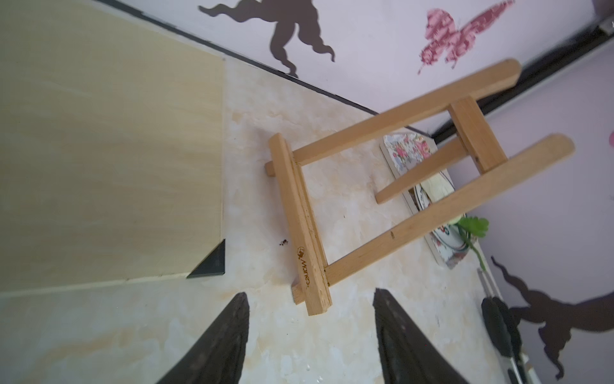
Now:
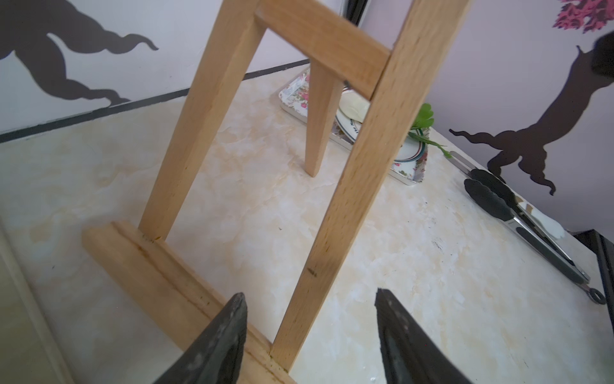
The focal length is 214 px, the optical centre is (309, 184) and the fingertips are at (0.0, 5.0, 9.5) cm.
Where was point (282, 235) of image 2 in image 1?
[343, 221]
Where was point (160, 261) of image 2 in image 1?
[299, 175]
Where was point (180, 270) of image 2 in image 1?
[305, 188]
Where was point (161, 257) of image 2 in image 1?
[300, 174]
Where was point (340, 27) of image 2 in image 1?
[489, 134]
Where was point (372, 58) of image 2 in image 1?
[496, 156]
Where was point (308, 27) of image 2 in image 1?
[473, 125]
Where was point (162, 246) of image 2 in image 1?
[299, 168]
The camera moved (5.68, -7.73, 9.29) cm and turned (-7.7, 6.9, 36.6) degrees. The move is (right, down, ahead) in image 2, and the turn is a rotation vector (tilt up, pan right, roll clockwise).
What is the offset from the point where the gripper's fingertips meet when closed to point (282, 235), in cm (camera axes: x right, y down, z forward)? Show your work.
Same point in image 1: (343, 221)
Lens distortion: small
Corrected for the turn = (343, 221) rotated by (7.7, -6.9, -36.6) degrees = (325, 174)
Parallax in y = 174 - 235 = -61 px
Pixels from centre = 174 - 184 = -10 px
Depth = (focal length * move down - pixels from centre * move ahead) / parallax = (214 * (-7.73) - (-10) * 9.29) / (-61) = (-1654.22 - (-92.9)) / (-61) = -1561.32 / (-61) = 25.6 cm
Right of the camera ~ -3.1 cm
Down from the camera ~ 5.7 cm
Offset = (right, down, depth) - fingertips = (-3.1, 5.7, 25.6) - (0.0, 5.0, 9.5) = (-3.1, 0.7, 16.1) cm
If I closed now, would that point be between the fingertips? no
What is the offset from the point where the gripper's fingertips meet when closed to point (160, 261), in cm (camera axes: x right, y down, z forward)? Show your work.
Same point in image 1: (299, 175)
Lens distortion: small
Corrected for the turn = (299, 175) rotated by (7.7, -6.9, -36.6) degrees = (262, 164)
Parallax in x = 262 - 160 = 102 px
Pixels from centre = 262 - 309 = -47 px
Depth = (focal length * move right - pixels from centre * move ahead) / parallax = (214 * 5.68 - (-47) * 9.29) / 102 = (1215.52 - (-436.63)) / 102 = 1652.15 / 102 = 16.2 cm
Right of the camera ~ -11.3 cm
Down from the camera ~ 5.5 cm
Offset = (right, down, depth) - fingertips = (-11.3, 5.5, 16.2) - (0.0, 5.0, 9.5) = (-11.3, 0.5, 6.7) cm
If I closed now, would that point be between the fingertips? no
